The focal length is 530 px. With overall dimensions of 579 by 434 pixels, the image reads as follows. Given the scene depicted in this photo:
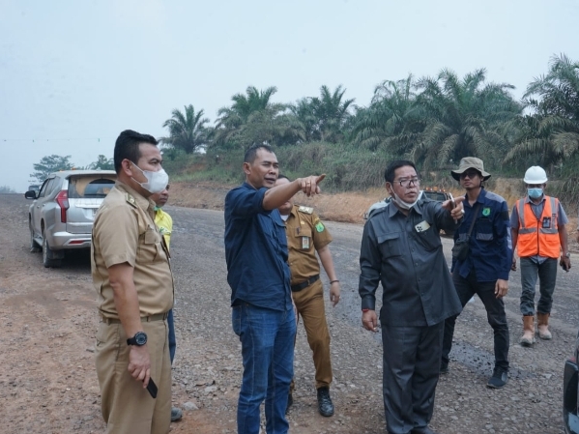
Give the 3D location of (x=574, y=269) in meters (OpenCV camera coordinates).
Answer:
(5.50, 1.01, 9.93)

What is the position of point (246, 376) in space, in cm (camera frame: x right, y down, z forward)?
(-25, 92, 306)

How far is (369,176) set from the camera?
80.9ft

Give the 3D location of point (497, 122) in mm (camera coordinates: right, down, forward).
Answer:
(9026, -4116, 22503)

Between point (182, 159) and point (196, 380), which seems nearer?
point (196, 380)

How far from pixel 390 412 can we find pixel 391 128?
23.2 m

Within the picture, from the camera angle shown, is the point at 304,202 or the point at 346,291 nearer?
the point at 346,291

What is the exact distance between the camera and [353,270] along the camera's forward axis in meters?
9.59

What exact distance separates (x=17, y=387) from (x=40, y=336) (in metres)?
1.36

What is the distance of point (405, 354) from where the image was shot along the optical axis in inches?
140

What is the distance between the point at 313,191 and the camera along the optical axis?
252cm

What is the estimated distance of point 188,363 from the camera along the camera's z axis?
199 inches

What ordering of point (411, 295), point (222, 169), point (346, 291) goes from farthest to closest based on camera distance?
point (222, 169) > point (346, 291) > point (411, 295)

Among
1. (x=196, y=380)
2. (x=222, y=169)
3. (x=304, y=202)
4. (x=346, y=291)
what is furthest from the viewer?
(x=222, y=169)

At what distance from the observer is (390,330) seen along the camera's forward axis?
11.8ft

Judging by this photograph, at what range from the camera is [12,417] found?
4001 millimetres

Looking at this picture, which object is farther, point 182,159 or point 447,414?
point 182,159

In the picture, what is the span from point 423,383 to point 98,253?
2340 millimetres

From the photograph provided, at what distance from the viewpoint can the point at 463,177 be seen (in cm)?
454

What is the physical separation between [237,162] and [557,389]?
33.1 meters

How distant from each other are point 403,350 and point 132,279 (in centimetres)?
193

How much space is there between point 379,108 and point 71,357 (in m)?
23.6

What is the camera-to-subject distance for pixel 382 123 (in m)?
26.8
